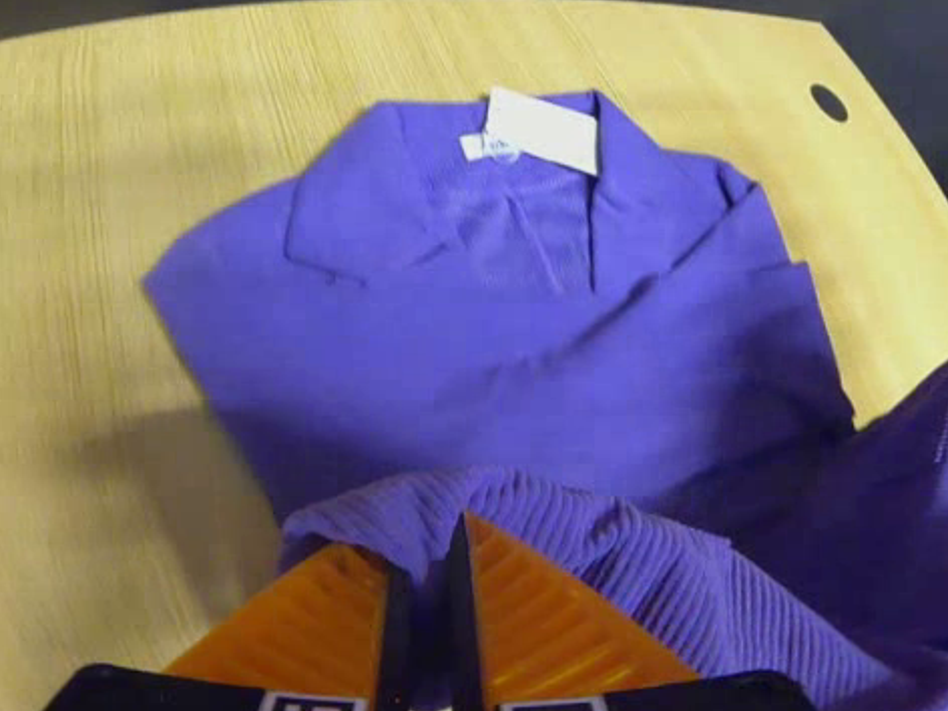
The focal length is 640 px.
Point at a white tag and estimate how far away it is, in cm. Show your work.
Location: (537, 127)
Opposite edges: (486, 111), (597, 148)
Size in pixels = sqrt((597 - 486)^2 + (148 - 111)^2) = 117 px
True size ≈ 8.5 cm
Depth = focal length * true size / size in pixels = 640 * 8.5 / 117 = 46.5 cm
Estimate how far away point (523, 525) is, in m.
0.156
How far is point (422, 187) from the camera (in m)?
0.403
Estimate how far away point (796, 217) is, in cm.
48.5
